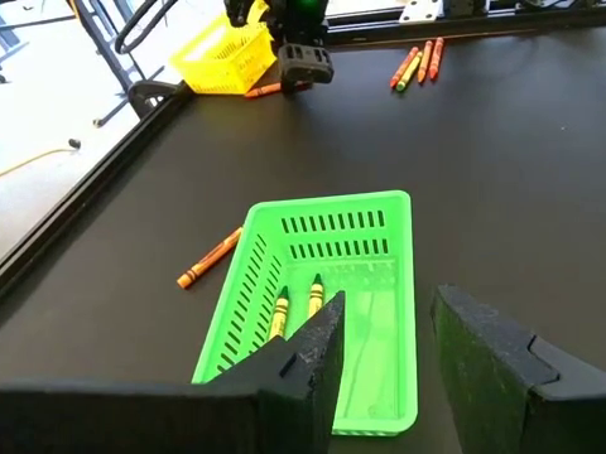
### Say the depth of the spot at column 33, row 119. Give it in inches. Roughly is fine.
119 in

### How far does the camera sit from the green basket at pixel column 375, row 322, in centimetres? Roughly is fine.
27 cm

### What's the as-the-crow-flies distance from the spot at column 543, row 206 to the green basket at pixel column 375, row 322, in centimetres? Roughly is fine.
16 cm

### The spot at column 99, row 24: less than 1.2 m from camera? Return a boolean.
false

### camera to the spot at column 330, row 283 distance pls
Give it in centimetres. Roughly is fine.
30 cm

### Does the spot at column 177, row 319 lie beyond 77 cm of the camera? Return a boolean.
false

